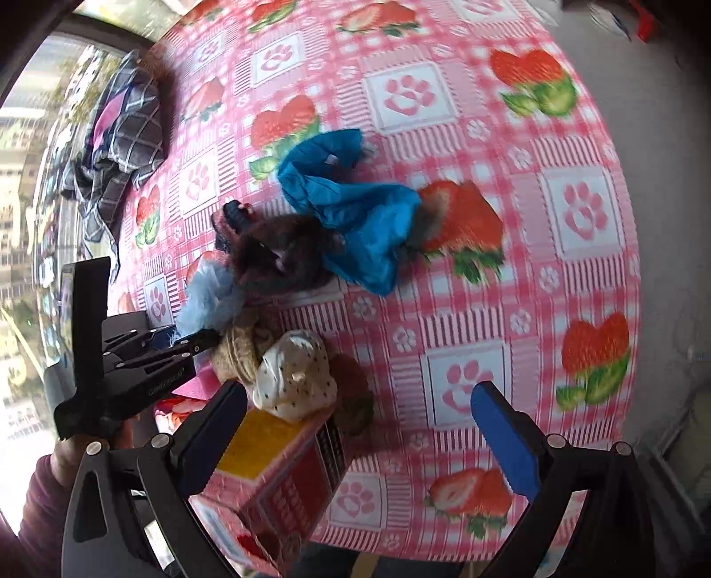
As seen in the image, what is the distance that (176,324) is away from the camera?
0.692ft

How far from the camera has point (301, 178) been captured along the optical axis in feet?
0.59

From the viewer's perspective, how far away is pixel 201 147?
248 millimetres

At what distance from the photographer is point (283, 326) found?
24.3 centimetres

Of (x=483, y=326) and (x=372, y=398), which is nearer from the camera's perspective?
(x=483, y=326)

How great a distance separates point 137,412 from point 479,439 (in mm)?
267

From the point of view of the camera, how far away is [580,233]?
0.16 metres

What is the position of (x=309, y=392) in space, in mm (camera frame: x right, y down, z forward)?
(-35, 63, 186)

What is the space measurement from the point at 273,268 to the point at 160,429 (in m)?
0.27

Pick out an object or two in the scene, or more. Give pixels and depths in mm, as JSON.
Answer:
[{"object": "white polka-dot scrunchie", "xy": [293, 373], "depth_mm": 171}, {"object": "printed box", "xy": [276, 479], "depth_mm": 129}, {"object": "strawberry tablecloth", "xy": [489, 289], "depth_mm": 188}]

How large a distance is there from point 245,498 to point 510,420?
5.02 inches

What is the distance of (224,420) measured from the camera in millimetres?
87

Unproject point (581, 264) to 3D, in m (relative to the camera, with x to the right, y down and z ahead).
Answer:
(0.174, -0.031, 0.161)

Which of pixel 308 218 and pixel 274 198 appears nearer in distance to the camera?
pixel 308 218

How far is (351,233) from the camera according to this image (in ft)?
0.68

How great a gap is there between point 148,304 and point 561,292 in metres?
0.48

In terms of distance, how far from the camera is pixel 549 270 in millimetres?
171

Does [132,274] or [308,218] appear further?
[132,274]
